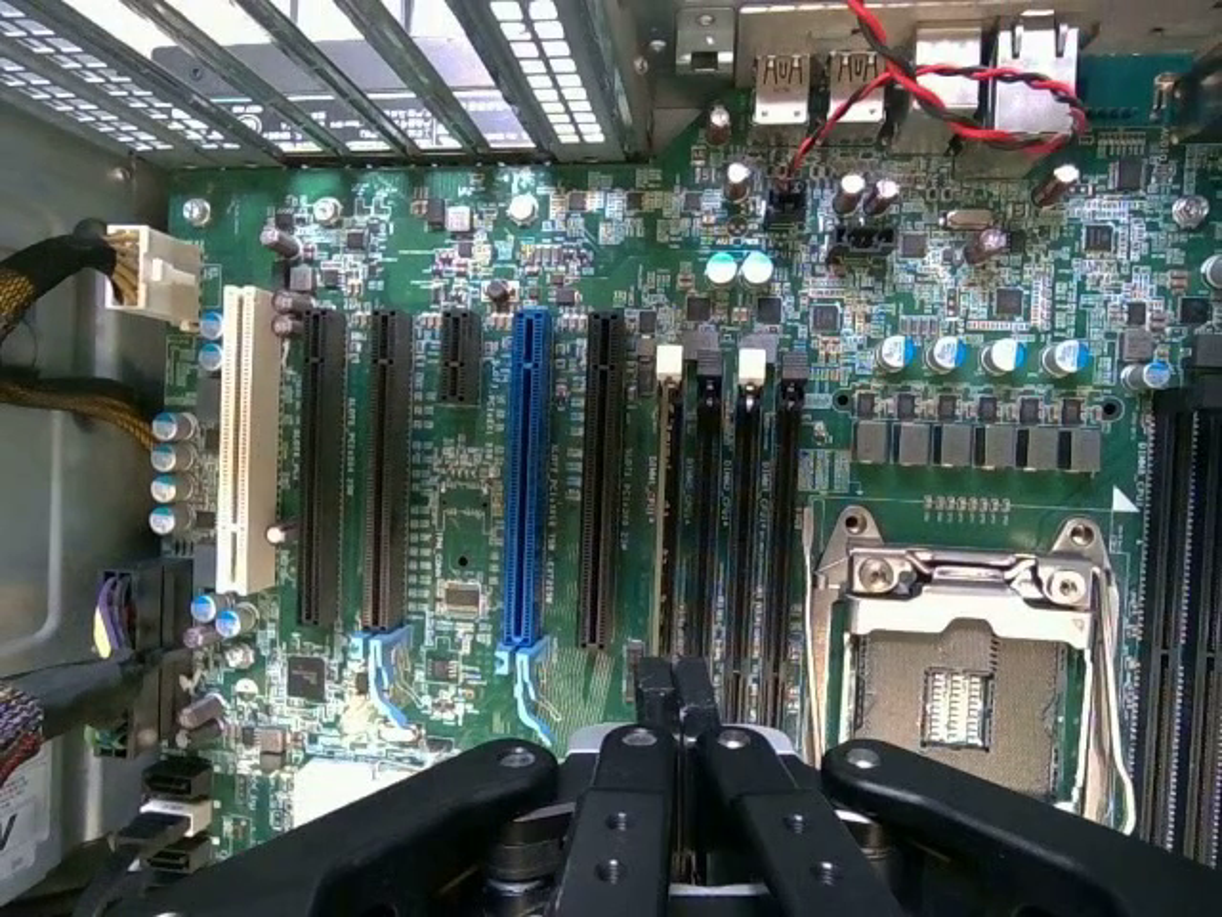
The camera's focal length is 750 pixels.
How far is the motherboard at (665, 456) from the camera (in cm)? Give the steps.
Physical span ~ 26.9 cm
Opposite edges: (161, 471), (1155, 442)
Span in the image = sqrt((1155 - 161)**2 + (471 - 442)**2) = 994 px
Depth = focal length * physical span / span in the image = 750 * 26.9 / 994 = 20.3 cm
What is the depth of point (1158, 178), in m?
0.186
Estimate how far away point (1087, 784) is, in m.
0.188
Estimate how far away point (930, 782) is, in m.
0.097
